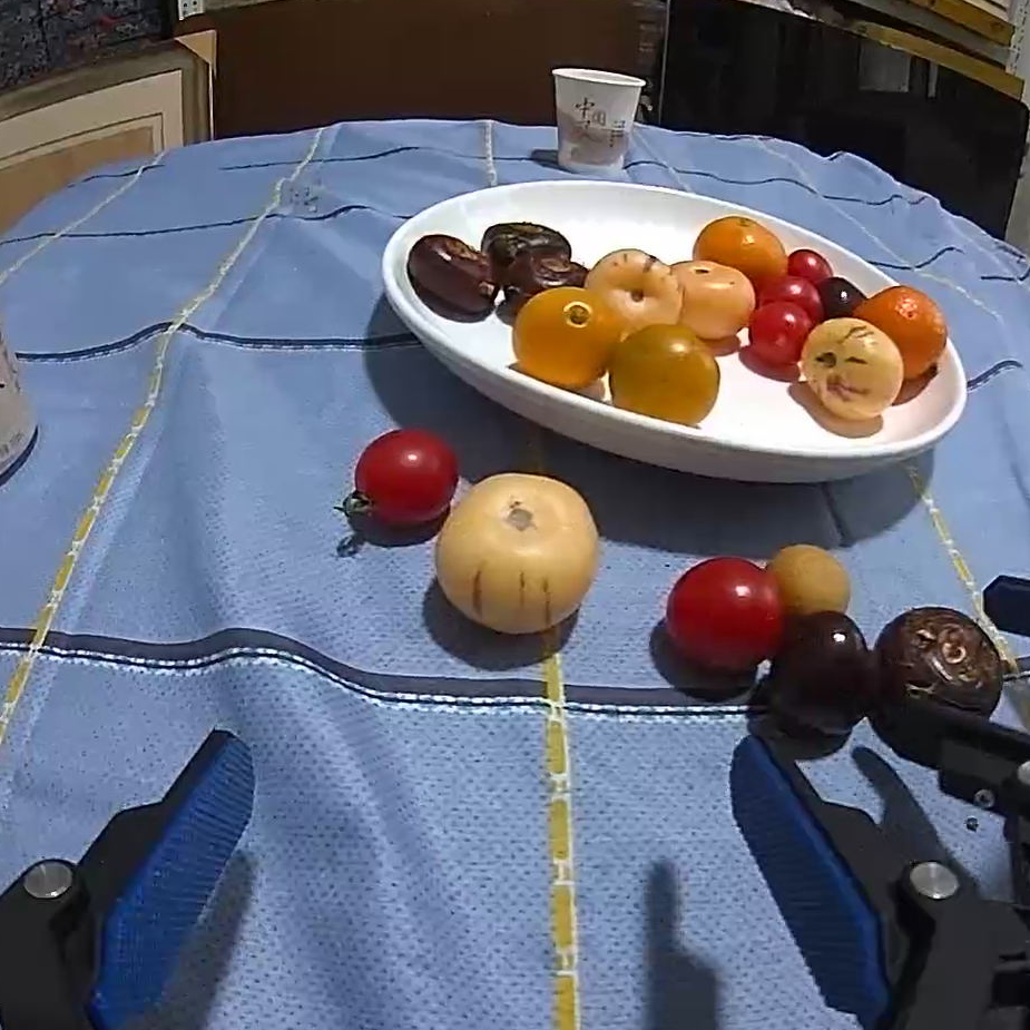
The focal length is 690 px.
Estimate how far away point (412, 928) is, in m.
0.126
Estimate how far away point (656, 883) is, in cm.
13.6
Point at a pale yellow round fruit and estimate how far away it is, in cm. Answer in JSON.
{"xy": [521, 542], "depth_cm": 16.4}
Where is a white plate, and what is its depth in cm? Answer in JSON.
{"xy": [744, 451], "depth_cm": 18.1}
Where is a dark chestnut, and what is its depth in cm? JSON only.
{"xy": [453, 275], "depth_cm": 26.0}
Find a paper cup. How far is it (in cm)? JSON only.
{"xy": [596, 105], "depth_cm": 43.1}
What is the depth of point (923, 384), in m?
0.249
